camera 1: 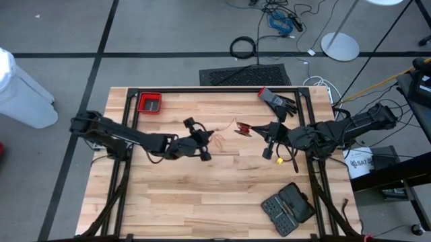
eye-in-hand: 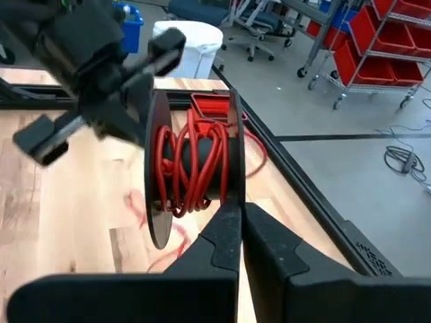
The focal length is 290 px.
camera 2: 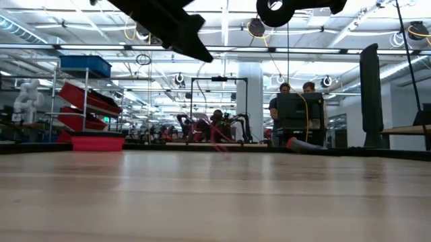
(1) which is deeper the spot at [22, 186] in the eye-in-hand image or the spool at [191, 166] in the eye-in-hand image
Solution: the spot at [22, 186] in the eye-in-hand image
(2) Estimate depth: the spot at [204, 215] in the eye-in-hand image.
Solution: about 19.1 inches
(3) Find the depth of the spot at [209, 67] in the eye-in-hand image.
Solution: about 76.5 inches
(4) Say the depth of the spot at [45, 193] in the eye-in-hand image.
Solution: about 17.5 inches
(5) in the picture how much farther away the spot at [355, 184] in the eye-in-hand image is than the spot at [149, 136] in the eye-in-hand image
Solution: about 75.9 inches
